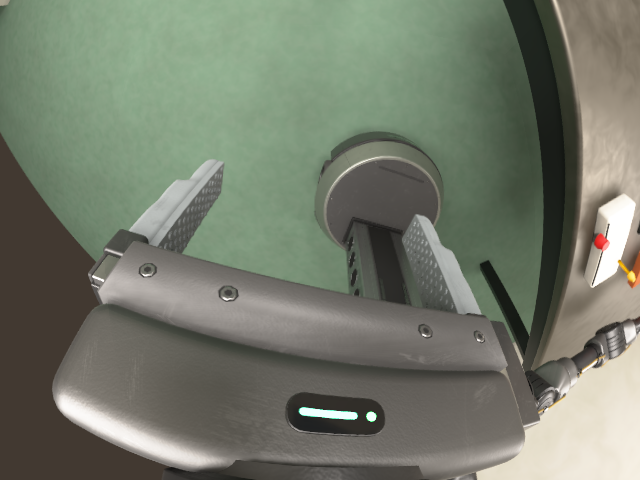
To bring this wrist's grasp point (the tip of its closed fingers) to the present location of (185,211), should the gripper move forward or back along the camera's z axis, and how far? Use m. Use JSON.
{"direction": "back", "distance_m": 0.053}

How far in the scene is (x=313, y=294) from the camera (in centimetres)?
6.6

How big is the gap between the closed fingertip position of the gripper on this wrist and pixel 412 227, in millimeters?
56

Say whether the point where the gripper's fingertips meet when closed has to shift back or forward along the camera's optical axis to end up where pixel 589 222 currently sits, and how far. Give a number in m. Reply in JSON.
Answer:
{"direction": "forward", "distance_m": 0.208}

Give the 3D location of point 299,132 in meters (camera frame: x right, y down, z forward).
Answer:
(-0.089, -0.464, 1.121)

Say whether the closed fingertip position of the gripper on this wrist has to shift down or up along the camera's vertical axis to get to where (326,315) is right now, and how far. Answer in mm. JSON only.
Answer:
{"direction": "down", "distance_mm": 39}

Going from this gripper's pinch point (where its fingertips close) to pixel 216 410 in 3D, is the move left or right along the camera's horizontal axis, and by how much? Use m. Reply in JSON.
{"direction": "left", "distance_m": 0.017}

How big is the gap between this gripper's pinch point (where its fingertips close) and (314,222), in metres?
1.254

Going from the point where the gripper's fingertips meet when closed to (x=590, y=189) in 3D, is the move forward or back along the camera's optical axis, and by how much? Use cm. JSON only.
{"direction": "forward", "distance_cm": 16.7}

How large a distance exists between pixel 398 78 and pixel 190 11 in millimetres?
926

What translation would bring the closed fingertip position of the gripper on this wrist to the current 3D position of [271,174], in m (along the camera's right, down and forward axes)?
(-0.226, -0.285, 1.094)

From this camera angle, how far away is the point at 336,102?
1.037 meters

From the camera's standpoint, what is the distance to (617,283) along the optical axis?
476 millimetres

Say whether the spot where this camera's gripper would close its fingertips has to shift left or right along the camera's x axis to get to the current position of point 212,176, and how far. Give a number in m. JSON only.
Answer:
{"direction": "left", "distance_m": 0.051}

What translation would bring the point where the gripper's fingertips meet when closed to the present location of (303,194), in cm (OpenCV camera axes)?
(-7.9, -19.8, 115.5)

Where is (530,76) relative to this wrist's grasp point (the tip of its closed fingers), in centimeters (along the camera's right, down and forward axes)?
(37.9, -27.3, 17.6)

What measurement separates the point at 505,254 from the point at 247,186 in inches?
63.58

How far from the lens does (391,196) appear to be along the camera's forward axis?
101.6 centimetres

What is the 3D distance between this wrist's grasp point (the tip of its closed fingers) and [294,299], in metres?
0.095

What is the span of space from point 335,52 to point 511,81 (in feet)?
2.678
